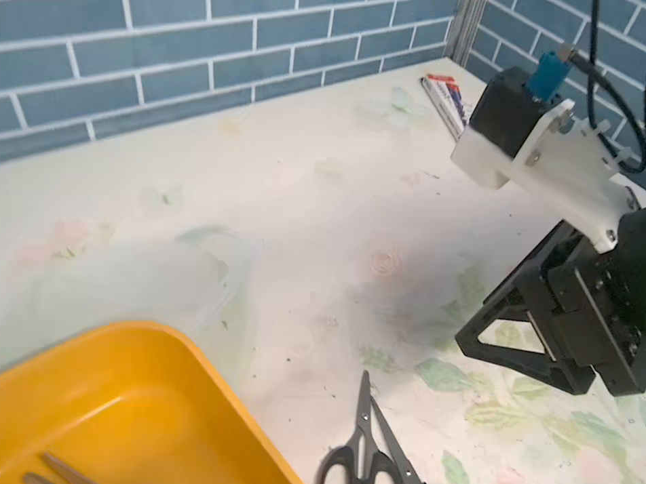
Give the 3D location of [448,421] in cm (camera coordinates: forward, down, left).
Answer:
(35.3, 13.8, -10.3)

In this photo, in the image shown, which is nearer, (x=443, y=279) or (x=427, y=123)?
(x=443, y=279)

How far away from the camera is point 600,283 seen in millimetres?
197

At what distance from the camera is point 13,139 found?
50.9 centimetres

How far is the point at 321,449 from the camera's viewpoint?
0.328 metres

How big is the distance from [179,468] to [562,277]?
0.265 metres

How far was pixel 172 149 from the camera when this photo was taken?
546 millimetres

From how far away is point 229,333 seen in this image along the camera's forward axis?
38.5cm

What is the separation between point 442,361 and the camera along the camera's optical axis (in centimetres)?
39.1

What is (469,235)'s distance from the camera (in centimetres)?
51.3

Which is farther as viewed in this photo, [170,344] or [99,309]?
[99,309]

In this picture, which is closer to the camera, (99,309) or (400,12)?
(99,309)

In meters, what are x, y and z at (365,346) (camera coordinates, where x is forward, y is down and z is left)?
(0.393, 0.089, -0.038)

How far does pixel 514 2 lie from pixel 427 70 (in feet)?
0.561

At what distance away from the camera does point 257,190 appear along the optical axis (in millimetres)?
517

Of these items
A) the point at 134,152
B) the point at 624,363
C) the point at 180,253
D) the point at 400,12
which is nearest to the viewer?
the point at 624,363

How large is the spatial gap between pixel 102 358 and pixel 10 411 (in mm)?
55

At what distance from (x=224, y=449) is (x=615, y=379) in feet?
0.789

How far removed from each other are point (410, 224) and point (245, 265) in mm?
192

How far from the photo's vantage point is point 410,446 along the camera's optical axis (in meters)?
0.336

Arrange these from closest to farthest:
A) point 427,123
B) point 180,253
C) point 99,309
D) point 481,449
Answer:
1. point 481,449
2. point 99,309
3. point 180,253
4. point 427,123

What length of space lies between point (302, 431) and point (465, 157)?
22.2cm

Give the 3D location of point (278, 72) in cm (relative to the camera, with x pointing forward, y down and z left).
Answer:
(66.8, -21.8, 5.9)
